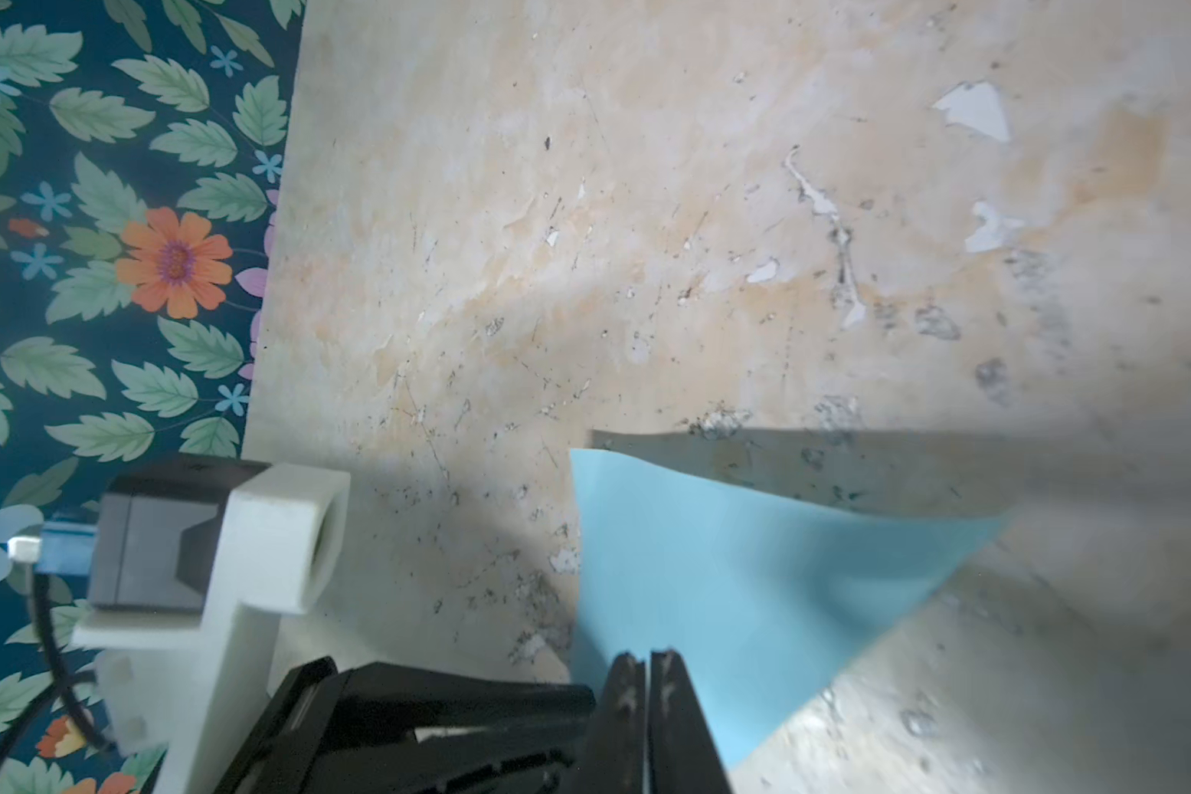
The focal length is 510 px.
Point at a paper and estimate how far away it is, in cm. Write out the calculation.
Location: (747, 579)
Endpoints: (739, 761), (784, 497)
Apparent size = √((784 − 739)² + (761 − 497)²) = 268 px
Physical size ≈ 7.2 cm
Distance from the camera = focal length × physical size ÷ apparent size = 510 × 7.2 ÷ 268 = 13.7 cm
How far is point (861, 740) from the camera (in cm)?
12.8
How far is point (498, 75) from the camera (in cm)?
28.2
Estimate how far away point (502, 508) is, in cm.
23.3
